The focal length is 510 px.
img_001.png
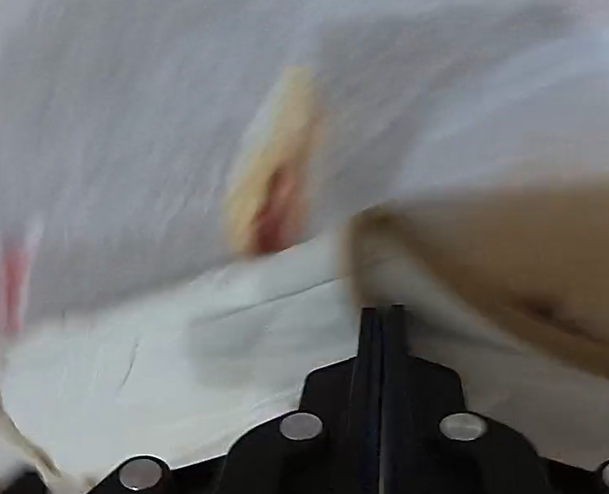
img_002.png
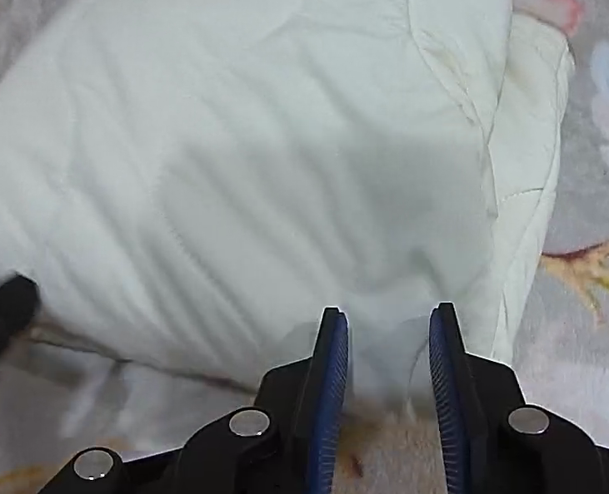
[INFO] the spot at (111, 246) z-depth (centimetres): 17
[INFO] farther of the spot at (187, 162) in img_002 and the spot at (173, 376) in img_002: spot at (173, 376) in img_002
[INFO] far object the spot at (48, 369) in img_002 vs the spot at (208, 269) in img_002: spot at (48, 369) in img_002
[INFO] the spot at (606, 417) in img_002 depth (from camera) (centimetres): 16
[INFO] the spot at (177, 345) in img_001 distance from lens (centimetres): 13
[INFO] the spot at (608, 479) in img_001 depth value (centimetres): 6
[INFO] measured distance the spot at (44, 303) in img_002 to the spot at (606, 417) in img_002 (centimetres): 21
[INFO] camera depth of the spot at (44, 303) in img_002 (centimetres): 17
